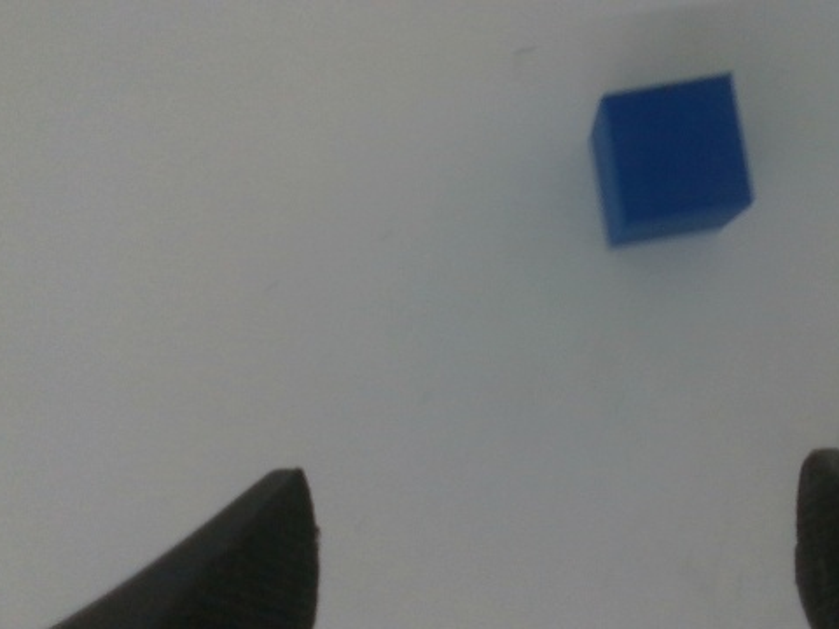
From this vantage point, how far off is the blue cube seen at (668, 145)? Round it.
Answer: 29 centimeters.
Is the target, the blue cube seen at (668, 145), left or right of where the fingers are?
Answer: Right.
